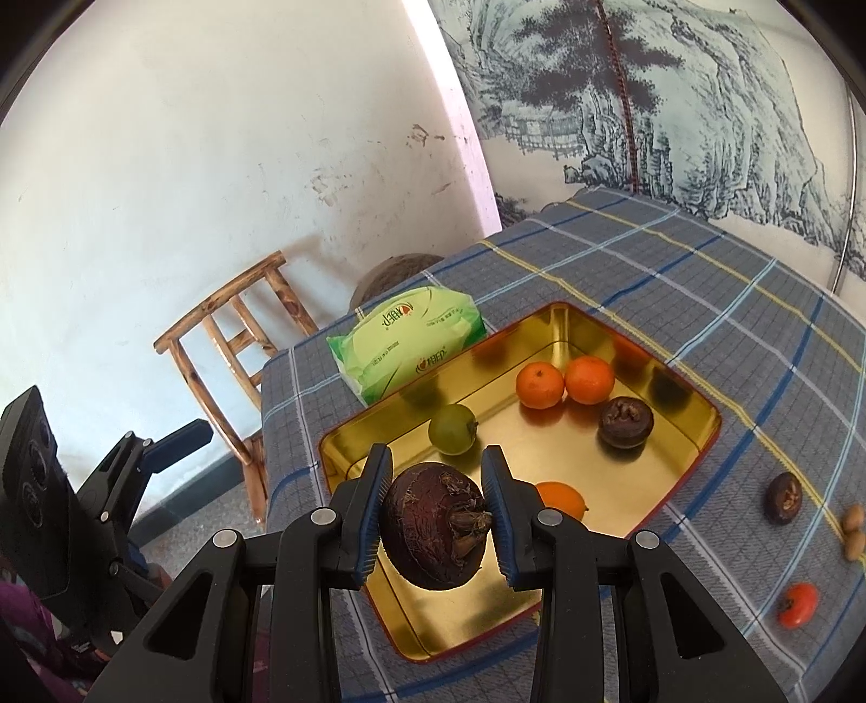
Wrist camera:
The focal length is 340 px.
Were both items moved onto the same ray from the camera without changing their distances, which would be the occluded one, the green fruit @ <452, 430> or the dark purple mangosteen? the green fruit
Suppose both were swapped for identical balls at the same spots. Which ball would appear larger, the green fruit @ <452, 430> or the dark purple mangosteen? the dark purple mangosteen
